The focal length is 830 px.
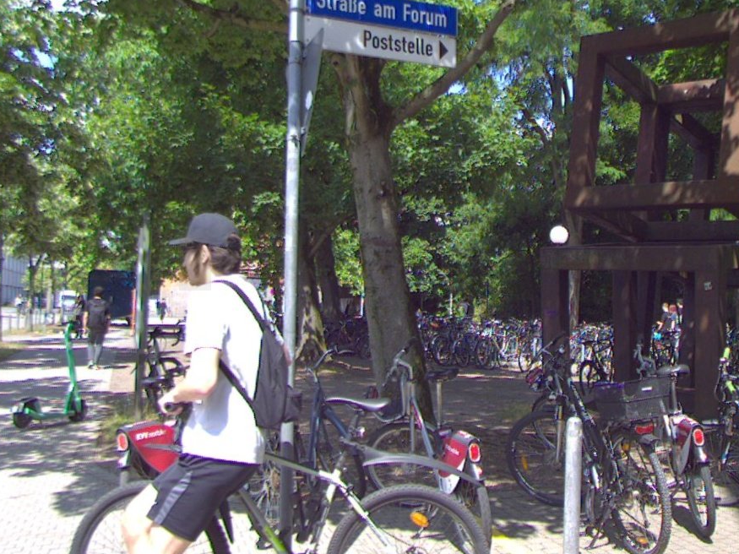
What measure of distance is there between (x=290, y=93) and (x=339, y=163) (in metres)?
3.69

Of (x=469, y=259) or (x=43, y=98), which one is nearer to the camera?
(x=43, y=98)

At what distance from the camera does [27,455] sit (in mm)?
8274

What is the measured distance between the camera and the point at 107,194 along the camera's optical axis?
30.1 m

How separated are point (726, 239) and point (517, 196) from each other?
24531mm

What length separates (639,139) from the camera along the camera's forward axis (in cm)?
1190

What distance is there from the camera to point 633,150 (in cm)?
1192

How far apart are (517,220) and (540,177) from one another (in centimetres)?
489

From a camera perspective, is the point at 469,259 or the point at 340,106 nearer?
the point at 340,106

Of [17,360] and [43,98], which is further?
[17,360]

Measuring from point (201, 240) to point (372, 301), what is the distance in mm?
38191

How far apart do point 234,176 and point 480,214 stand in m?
19.0

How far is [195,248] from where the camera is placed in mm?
45330

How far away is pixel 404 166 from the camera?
15374mm

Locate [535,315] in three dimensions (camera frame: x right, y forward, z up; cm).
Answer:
(206, 1008, -45)

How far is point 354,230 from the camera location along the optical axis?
7722mm

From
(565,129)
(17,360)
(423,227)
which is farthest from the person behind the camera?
(423,227)

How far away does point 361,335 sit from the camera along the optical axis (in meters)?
7.88

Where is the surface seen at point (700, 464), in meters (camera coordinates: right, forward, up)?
(3.19, 7.76, -1.73)

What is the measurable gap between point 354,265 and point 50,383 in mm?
9333

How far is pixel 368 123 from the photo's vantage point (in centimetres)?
749

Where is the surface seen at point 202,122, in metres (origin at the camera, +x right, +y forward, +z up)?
(-3.34, 17.15, 3.01)

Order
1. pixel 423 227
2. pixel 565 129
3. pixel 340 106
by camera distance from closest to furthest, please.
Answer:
pixel 340 106 < pixel 565 129 < pixel 423 227
